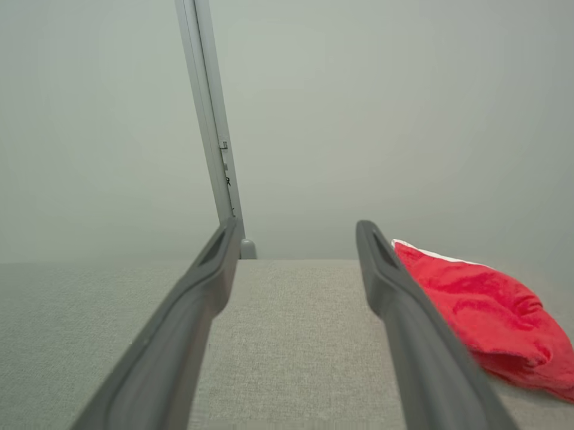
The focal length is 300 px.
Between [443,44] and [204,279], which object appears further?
[443,44]

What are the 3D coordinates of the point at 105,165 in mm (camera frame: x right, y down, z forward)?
(-467, -129, 769)

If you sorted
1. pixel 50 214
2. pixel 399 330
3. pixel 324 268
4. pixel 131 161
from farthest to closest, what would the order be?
pixel 50 214
pixel 131 161
pixel 324 268
pixel 399 330

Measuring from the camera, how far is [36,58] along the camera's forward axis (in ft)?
2.219

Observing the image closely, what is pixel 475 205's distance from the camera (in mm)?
653

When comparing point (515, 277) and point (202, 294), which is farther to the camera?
point (515, 277)

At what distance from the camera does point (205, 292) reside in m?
0.078

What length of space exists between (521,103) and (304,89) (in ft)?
1.454

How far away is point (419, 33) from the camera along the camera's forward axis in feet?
1.755

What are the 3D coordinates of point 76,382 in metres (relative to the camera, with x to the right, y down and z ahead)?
(-0.201, 0.161, 0.284)

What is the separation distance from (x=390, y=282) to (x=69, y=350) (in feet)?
1.252

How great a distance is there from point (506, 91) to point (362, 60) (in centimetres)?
29.3

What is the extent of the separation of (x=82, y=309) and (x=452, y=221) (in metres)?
0.730

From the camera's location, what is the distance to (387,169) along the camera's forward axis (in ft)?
2.155

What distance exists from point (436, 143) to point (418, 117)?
7.0cm

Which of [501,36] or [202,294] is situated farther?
[501,36]

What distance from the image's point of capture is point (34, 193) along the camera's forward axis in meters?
0.847

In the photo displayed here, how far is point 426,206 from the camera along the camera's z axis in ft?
2.217

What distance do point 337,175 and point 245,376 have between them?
50.3cm

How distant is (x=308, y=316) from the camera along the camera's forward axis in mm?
338

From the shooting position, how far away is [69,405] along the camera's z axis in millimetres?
262

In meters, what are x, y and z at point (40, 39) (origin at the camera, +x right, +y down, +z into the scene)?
(-0.555, -0.396, 0.656)

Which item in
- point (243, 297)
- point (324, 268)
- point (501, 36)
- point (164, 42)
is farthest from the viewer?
point (164, 42)
